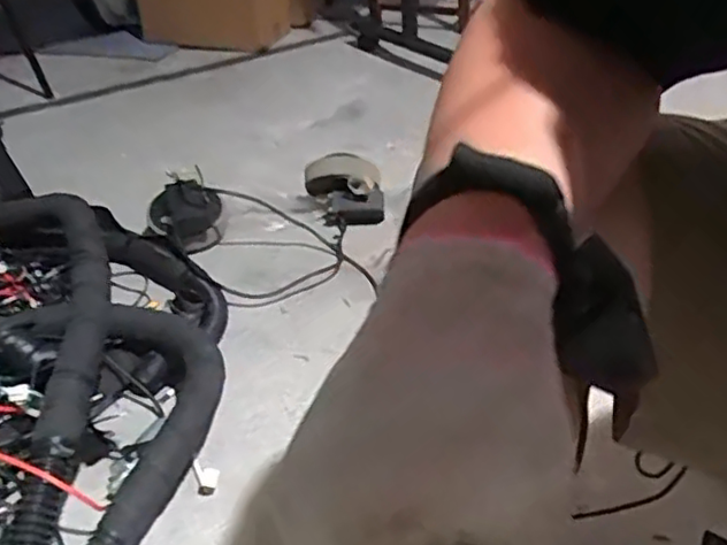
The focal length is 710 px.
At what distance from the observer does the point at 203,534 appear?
2.726ft

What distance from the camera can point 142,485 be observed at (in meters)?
0.815

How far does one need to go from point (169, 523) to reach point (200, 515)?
37mm

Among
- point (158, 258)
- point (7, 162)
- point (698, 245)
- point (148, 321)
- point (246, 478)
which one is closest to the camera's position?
point (698, 245)

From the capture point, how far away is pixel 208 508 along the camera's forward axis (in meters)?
0.860

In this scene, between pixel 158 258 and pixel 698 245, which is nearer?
pixel 698 245

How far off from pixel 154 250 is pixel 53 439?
0.505 m

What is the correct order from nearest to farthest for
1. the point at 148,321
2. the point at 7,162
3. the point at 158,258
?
the point at 148,321 < the point at 158,258 < the point at 7,162

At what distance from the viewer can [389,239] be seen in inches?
53.29

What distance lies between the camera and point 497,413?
19.2 centimetres

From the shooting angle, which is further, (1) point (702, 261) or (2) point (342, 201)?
(2) point (342, 201)

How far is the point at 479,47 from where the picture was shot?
344 millimetres

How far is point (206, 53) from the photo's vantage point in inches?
82.56

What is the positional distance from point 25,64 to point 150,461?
1605 mm

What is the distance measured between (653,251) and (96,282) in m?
0.798

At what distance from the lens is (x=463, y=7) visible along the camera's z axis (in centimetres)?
247.7

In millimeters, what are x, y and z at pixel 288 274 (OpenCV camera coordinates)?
(-128, 3, 1218)

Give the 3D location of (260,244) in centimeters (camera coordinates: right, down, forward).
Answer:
(-19.4, -5.3, 134.7)

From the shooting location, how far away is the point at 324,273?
4.033 feet

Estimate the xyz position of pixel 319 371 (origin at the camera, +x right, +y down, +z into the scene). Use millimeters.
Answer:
(-67, 151, 1077)

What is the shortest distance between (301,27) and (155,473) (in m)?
1.994

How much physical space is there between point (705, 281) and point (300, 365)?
0.747 metres

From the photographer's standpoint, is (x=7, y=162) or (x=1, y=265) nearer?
(x=1, y=265)
